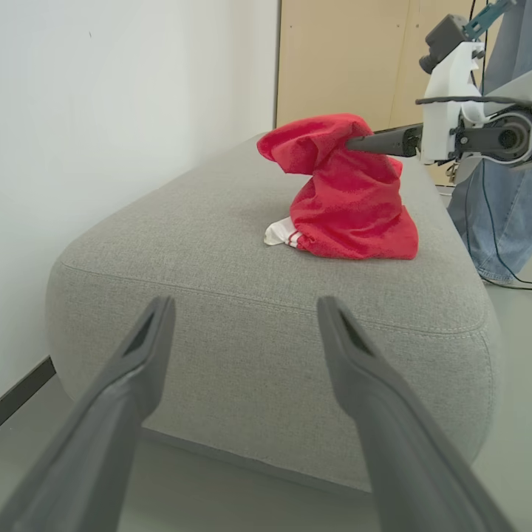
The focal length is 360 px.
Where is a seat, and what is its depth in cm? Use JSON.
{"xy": [224, 222], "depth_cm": 49.3}
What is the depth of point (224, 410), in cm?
44.2
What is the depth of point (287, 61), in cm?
177.7
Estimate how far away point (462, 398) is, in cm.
35.7
